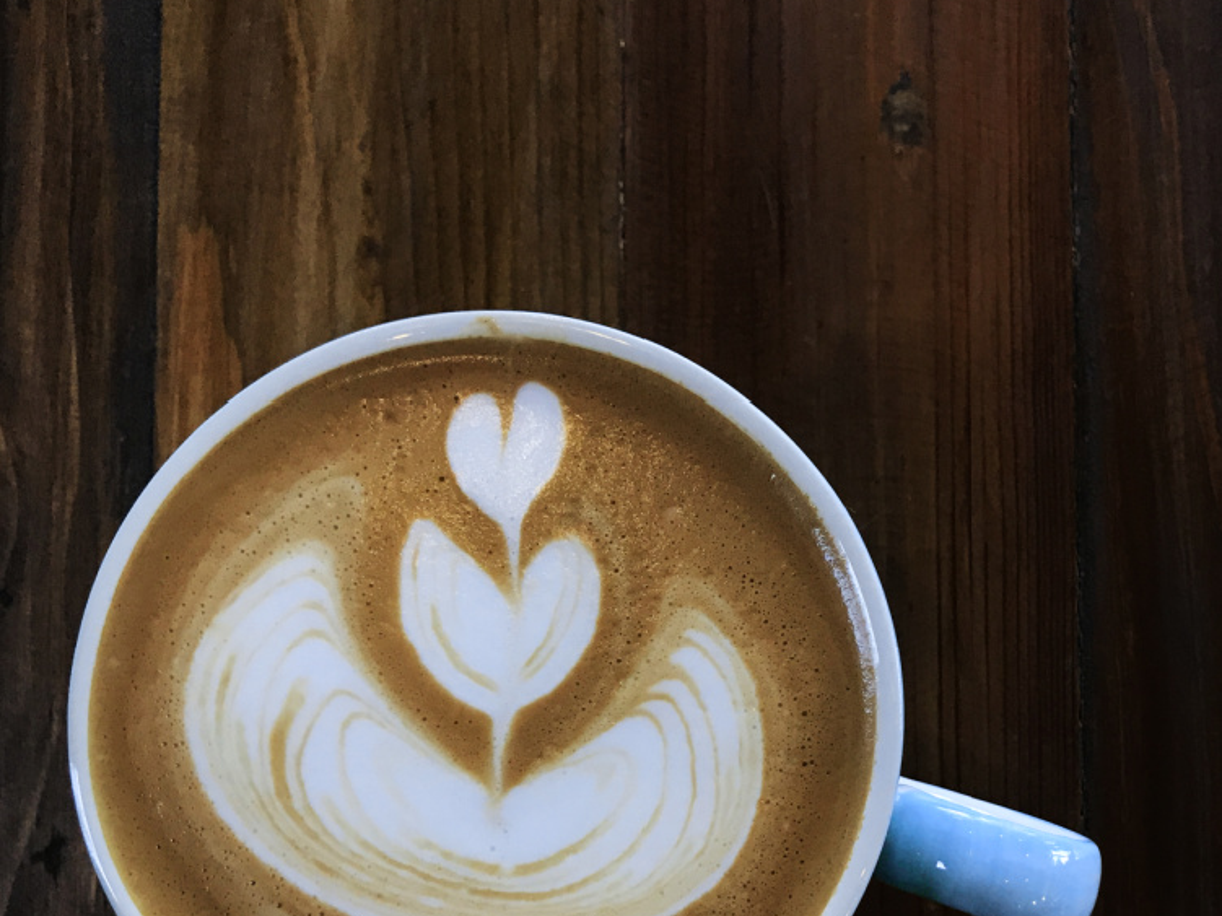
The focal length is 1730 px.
Distance of the coffee cup at <508, 728> from the lens?

0.22 m

So how far away from us is the white ceramic mug at <889, 825> in this picture?

0.22 m

